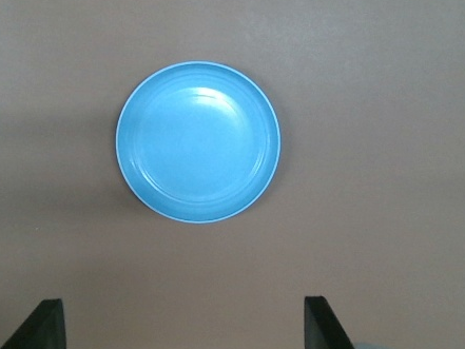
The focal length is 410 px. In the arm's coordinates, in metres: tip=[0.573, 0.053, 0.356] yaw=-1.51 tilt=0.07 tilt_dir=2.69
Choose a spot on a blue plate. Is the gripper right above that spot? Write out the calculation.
Blue plate: at (197, 140)
Going straight down, the gripper lands at: (210, 152)
Error right in the picture ≈ -0.016 m
Error up in the picture ≈ 0.015 m
Picture right, in the arm's axes = (cos(yaw), sin(yaw)) = (cos(-1.51), sin(-1.51)) = (0.061, -0.998)
Picture up, in the arm's axes = (-sin(yaw), cos(yaw)) = (0.998, 0.061)
Move = error right × picture right + error up × picture up = -0.016 × (0.061, -0.998) + 0.015 × (0.998, 0.061) = (0.014, 0.017) m
New position = tip + move = (0.573, 0.053) + (0.014, 0.017) = (0.587, 0.070) m
Distance to move = √(0.014² + 0.017²) = 0.022 m
Lined up (within 0.02 m)? 0.022 ≥ 0.02, so no
